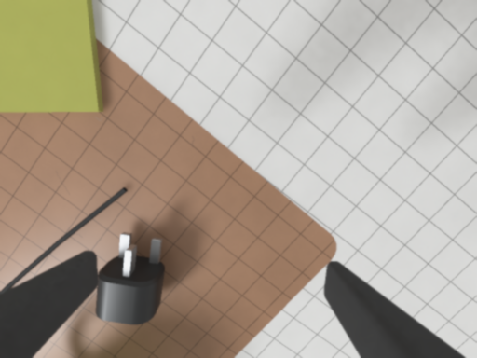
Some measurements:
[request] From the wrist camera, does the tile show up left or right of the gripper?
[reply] Left.
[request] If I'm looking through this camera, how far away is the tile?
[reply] Approximately 15.1 cm.
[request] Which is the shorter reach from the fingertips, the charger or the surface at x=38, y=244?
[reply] The charger.
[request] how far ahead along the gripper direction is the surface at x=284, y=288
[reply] Approximately 7.5 cm.
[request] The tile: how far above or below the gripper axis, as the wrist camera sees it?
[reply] Up 10.6 cm.
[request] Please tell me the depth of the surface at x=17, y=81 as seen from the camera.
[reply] Approximately 15.4 cm.
